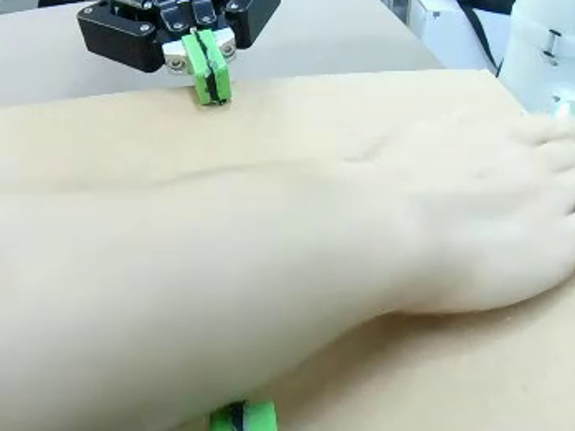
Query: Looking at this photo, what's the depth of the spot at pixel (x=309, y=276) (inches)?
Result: 5.7 in
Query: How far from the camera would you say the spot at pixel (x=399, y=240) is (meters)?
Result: 0.167 m
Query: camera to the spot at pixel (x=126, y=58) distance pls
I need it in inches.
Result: 12.9 in
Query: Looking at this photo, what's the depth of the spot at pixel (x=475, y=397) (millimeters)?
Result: 171 mm
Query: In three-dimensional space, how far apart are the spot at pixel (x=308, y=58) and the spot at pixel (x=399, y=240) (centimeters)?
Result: 45.9 cm
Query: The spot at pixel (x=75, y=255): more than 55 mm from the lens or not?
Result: yes
